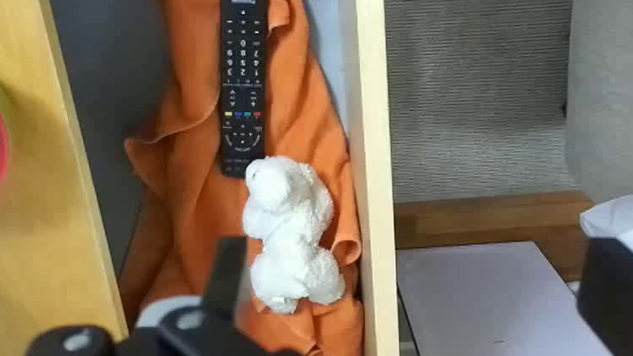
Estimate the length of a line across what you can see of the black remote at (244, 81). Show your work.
Real size ≈ 4.9 cm
Opposite edges: (220, 81), (264, 82)
Size in the image = √((264 − 220)² + (82 − 81)²) = 44 px
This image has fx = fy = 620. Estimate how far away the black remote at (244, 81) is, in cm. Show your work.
Depth = focal length × real size / size in the image = 620 × 4.9 / 44 = 69.0 cm
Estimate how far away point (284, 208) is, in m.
0.684
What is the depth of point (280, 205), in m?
0.679
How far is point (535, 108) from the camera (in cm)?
131.5
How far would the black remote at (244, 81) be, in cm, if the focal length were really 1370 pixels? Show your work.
Depth = focal length × real size / size in the image = 1370 × 4.9 / 44 = 152.6 cm
